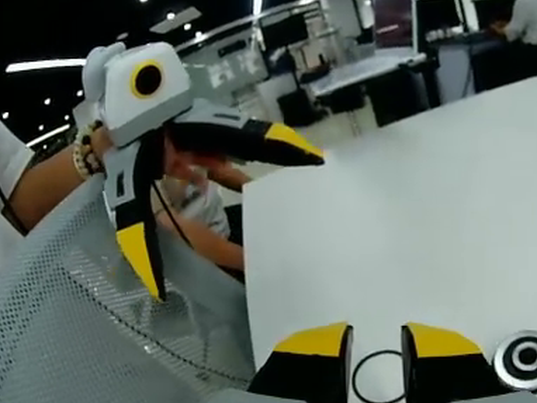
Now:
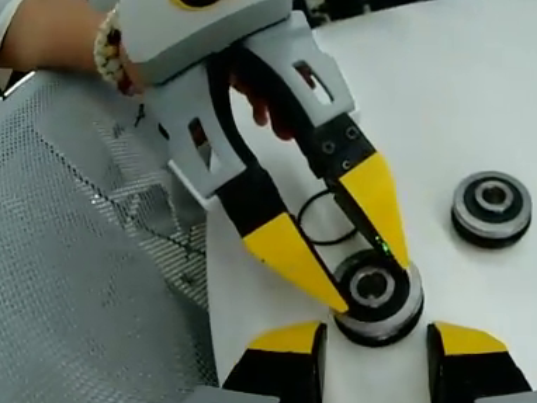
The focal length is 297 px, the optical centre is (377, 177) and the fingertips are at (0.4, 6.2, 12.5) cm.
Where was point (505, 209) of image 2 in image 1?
out of view
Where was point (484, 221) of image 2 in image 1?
[521, 379]
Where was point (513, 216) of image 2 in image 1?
out of view
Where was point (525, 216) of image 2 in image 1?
out of view
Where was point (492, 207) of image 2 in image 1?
[527, 367]
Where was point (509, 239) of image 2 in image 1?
out of view
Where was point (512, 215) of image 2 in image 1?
out of view
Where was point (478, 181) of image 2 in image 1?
[514, 344]
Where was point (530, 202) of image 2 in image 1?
out of view
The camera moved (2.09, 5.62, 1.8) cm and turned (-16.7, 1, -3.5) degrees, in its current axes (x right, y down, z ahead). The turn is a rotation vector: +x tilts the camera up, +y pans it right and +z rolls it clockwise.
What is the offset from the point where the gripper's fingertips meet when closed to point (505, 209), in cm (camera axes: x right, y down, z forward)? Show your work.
Same point in image 1: out of view, so can't triangulate
Estimated depth ≈ 13.5 cm
Right of the camera ≈ 6.2 cm
Down from the camera ≈ 1.6 cm
Offset = (right, down, depth) − fingertips = (6.2, 1.6, 13.5) − (0.4, 6.2, 12.5) = (5.8, -4.6, 1.0) cm
If I closed now, would that point be between the fingertips? no
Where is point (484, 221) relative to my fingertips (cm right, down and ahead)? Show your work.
Same point in image 1: (521, 379)
Lens distortion: too large to triangulate
Estimated depth ≈ 13.6 cm
Right of the camera ≈ 5.1 cm
Down from the camera ≈ 2.1 cm
Offset = (right, down, depth) − fingertips = (5.1, 2.1, 13.6) − (0.4, 6.2, 12.5) = (4.7, -4.1, 1.1) cm
If I closed now, would that point be between the fingertips? no
